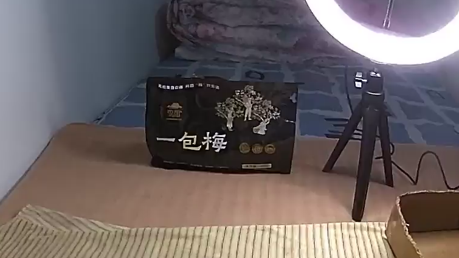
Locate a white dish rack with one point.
white dish rack not visible

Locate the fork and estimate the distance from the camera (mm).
not found

Find the folded quilt. Give the pixel, then the depth in mm.
(236,13), 1166 mm

How far back from the lens is the striped cloth seen at (332,252)?
449 mm

Can you see the black snack bag?
yes

